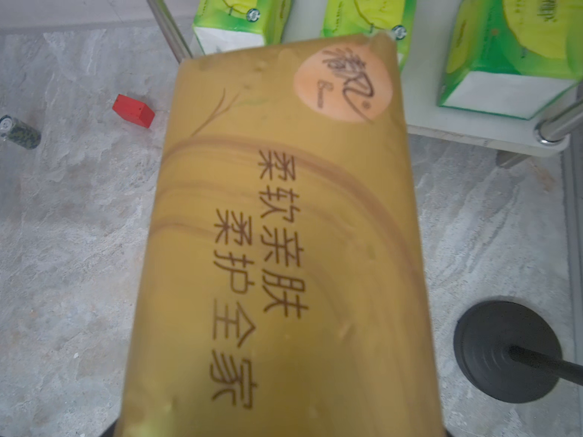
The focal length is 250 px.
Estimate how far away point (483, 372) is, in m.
0.307
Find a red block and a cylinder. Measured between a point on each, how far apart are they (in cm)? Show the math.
Red block: at (133, 110), depth: about 43.4 cm
Cylinder: at (18, 131), depth: about 45.9 cm
Gap in the image plane: about 22.5 cm
Depth gap = 45.9 - 43.4 = 2.5 cm
Total distance = sqrt(gap in the image plane^2 + depth gap^2) = sqrt(22.5^2 + 2.5^2) = 22.6 cm
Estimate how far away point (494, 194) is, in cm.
34.8
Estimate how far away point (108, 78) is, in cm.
49.3
